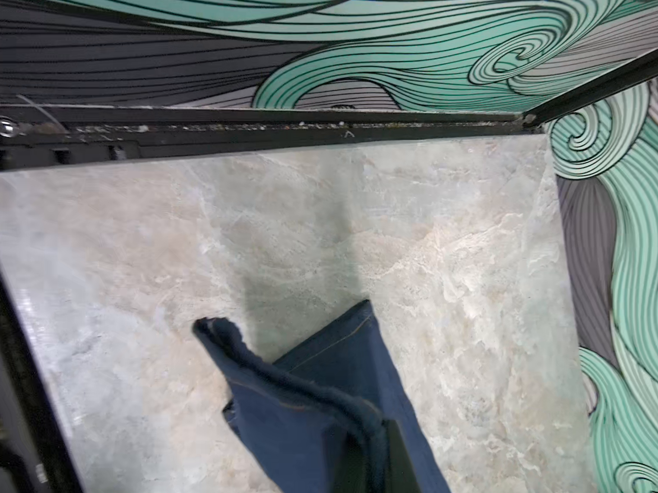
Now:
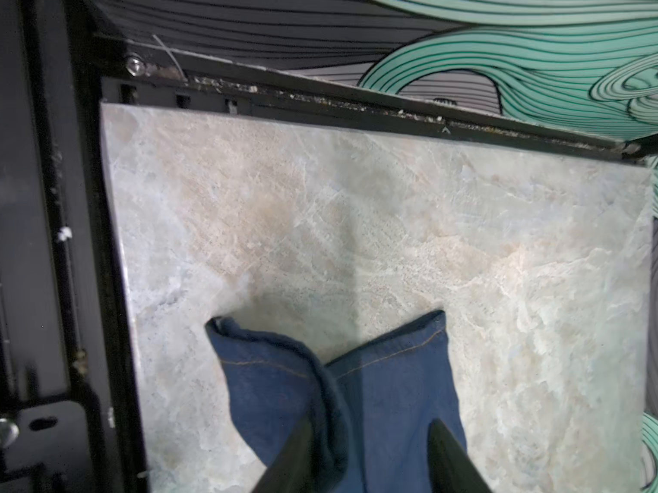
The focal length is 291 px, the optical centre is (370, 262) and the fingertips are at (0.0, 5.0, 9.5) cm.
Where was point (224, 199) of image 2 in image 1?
[123, 243]
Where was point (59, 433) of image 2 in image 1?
out of view
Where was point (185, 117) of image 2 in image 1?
[64, 173]
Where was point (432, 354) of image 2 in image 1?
[365, 341]
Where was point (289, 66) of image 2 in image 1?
[174, 101]
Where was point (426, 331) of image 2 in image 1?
[354, 321]
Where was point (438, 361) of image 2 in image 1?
[372, 346]
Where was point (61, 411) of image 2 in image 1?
out of view
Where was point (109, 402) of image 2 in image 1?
[36, 459]
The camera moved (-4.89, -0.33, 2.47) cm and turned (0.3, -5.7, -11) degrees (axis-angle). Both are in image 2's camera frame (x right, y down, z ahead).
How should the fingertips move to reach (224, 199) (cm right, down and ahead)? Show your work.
Match in image 1: (123, 243)
Lens distortion: small
Corrected for the turn = (123, 243) rotated by (-0.3, 5.7, 11) degrees = (176, 205)
Disparity in x = 176 - 224 = -48 px
Pixels from centre = 176 - 370 = -194 px
Depth = (focal length * move right - pixels from centre * move ahead) / disparity = (291 * (-4.89) - (-194) * 2.47) / (-48) = (-1422.99 - (-479.18)) / (-48) = -943.81 / (-48) = 19.7 cm
Right of the camera ~ -9.8 cm
Down from the camera ~ -4.0 cm
Offset = (right, down, depth) - fingertips = (-9.8, -4.0, 19.7) - (0.0, 5.0, 9.5) = (-9.8, -9.0, 10.2) cm
Between the fingers? no
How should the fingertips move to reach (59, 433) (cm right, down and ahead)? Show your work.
Match in image 1: out of view, so can't triangulate
Depth ~ 15.6 cm
Right of the camera ~ -16.8 cm
Down from the camera ~ 8.6 cm
Offset = (right, down, depth) - fingertips = (-16.8, 8.6, 15.6) - (0.0, 5.0, 9.5) = (-16.8, 3.6, 6.1) cm
Between the fingers? no
